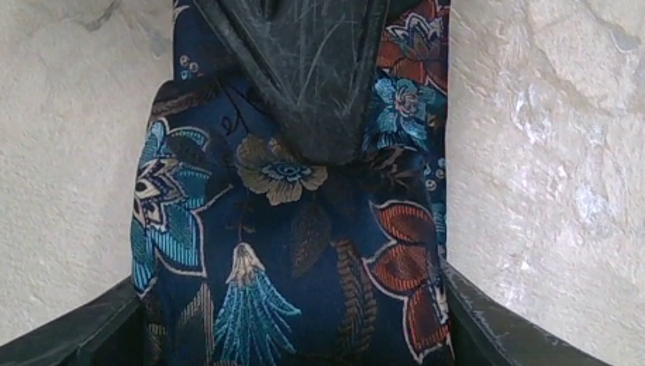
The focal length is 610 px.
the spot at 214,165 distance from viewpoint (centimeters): 12
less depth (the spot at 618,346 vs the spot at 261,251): spot at 261,251
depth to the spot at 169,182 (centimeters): 12
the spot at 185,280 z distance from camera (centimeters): 11
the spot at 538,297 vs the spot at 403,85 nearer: spot at 403,85
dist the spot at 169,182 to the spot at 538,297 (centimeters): 11
